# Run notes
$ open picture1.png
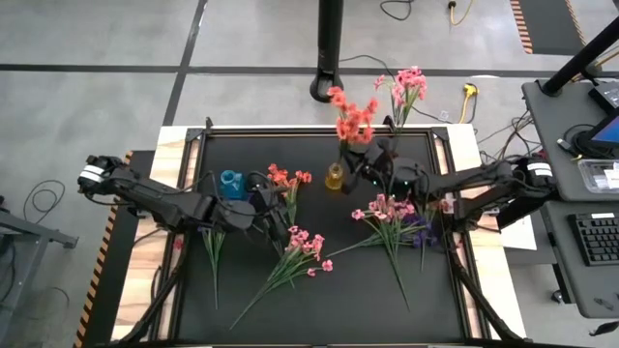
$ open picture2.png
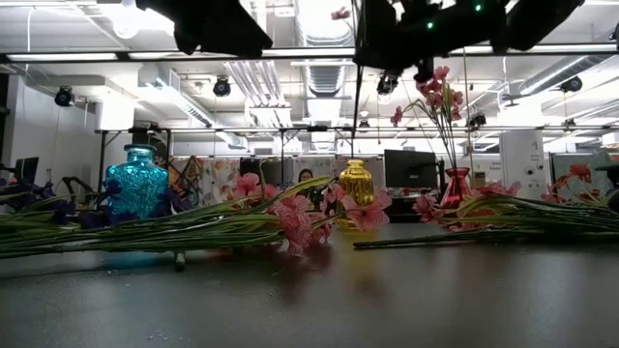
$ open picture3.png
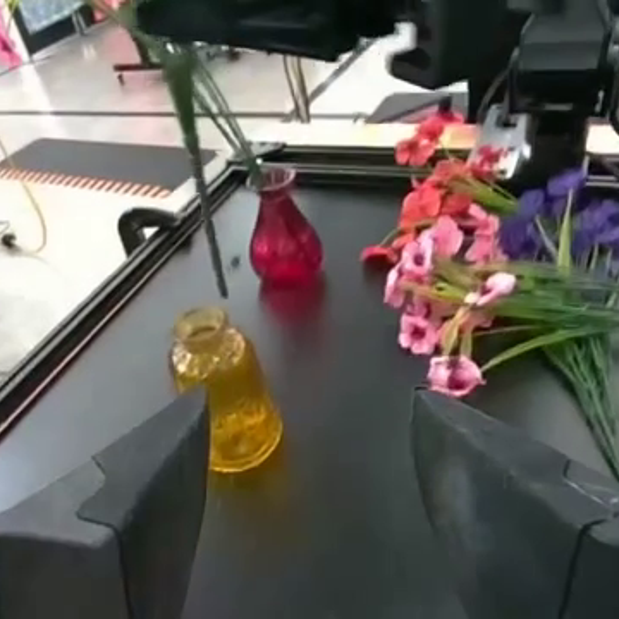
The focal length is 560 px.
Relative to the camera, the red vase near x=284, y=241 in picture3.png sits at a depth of 49.7 centimetres.
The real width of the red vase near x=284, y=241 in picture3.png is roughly 5.3 centimetres.
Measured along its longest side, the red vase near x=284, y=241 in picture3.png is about 10.9 centimetres.
